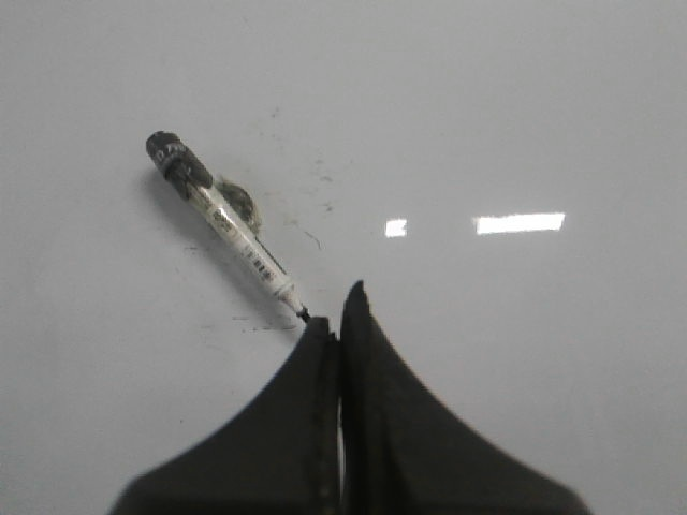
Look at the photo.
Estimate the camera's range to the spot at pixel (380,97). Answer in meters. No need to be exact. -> 0.33 meters
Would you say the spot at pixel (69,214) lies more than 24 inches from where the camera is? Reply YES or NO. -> NO
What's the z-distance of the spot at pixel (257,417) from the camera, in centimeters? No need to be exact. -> 8 centimeters
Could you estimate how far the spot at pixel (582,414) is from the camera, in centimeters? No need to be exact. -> 31 centimeters
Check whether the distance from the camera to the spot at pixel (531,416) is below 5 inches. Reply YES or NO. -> NO
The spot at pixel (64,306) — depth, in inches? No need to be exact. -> 12 inches
